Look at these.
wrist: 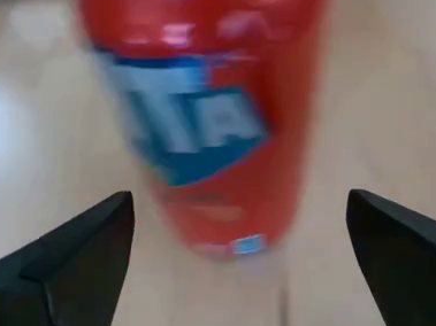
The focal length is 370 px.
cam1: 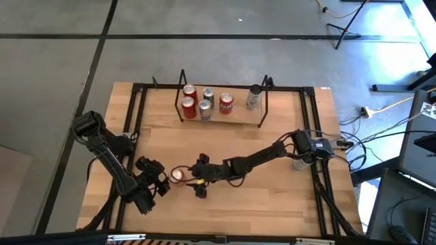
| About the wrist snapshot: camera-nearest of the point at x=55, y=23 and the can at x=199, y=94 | The can at x=199, y=94. |
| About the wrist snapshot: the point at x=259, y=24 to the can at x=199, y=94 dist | 2.0 cm. |
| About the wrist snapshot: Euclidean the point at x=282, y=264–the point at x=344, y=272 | 2.4 cm. |
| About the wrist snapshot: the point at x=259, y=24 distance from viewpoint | 7.8 cm. |
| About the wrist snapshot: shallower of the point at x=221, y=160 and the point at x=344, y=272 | The point at x=221, y=160. |
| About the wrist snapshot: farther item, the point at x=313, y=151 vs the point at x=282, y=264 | The point at x=313, y=151. |
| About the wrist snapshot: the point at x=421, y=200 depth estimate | 16.7 cm. |
